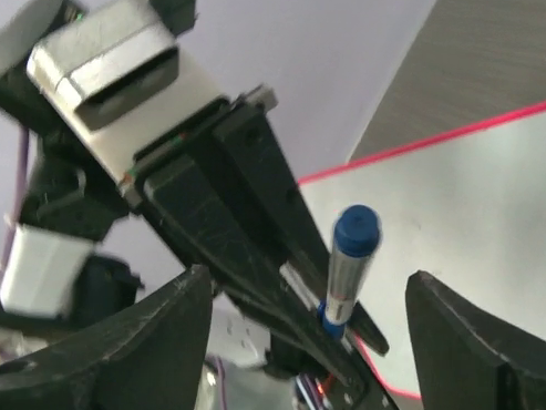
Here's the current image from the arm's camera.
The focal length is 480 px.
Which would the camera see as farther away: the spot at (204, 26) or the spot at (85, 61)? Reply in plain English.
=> The spot at (204, 26), by depth.
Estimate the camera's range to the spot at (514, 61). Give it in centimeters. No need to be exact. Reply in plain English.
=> 62 centimeters.
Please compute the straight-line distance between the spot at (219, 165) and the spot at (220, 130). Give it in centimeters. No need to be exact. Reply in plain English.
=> Straight line: 2 centimeters.
